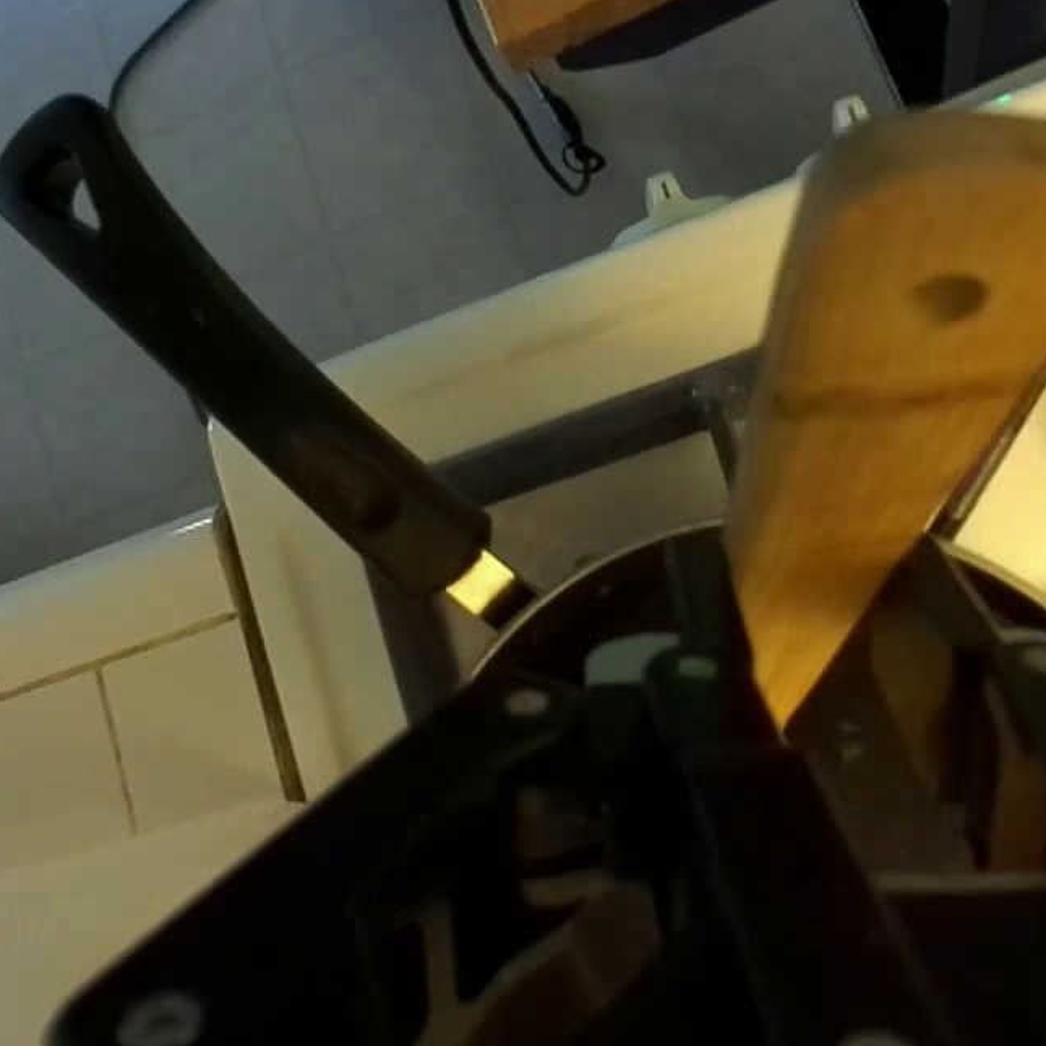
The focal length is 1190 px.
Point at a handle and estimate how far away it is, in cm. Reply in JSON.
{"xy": [138, 263], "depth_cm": 27.6}
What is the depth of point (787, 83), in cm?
136.2
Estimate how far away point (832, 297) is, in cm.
10.7
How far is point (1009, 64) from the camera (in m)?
0.81
